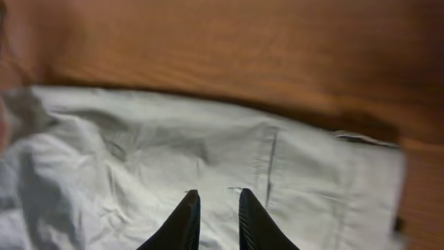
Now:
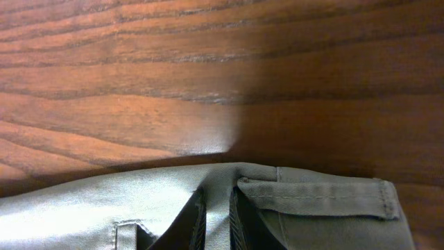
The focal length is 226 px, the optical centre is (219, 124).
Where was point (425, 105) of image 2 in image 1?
[392, 105]
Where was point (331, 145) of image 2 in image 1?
[359, 113]
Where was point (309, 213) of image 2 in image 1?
[346, 137]
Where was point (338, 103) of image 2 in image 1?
[364, 99]
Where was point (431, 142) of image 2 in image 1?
[392, 117]
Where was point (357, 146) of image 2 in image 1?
[368, 115]
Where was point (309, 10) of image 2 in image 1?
[360, 68]
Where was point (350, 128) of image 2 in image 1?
[367, 108]
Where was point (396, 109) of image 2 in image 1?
[383, 104]
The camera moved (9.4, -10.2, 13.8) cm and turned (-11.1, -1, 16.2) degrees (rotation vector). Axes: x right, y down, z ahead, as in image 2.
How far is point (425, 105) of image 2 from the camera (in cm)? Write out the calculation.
In image 1: (392, 105)
Lens distortion: small
Without the rotation = (392, 105) rotated by (11.1, 1, -16.2) degrees = (389, 7)
Shift in y = 7 − 105 = -98 px
Pixels from centre = 7 − 124 = -117 px
Depth = (focal length × move down − pixels from centre × move ahead) ÷ shift = (226 × (-10.2) − (-117) × 13.8) ÷ (-98) = (-2305.2 − (-1614.6)) ÷ (-98) = -690.6 ÷ (-98) = 7.0 cm
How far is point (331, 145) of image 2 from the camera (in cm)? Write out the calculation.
In image 1: (359, 113)
Lens distortion: small
Without the rotation = (359, 113) rotated by (11.1, 1, -16.2) degrees = (356, 26)
Shift in y = 26 − 145 = -119 px
Pixels from centre = 26 − 124 = -98 px
Depth = (focal length × move down − pixels from centre × move ahead) ÷ shift = (226 × (-10.2) − (-98) × 13.8) ÷ (-119) = (-2305.2 − (-1352.4)) ÷ (-119) = -952.8 ÷ (-119) = 8.0 cm
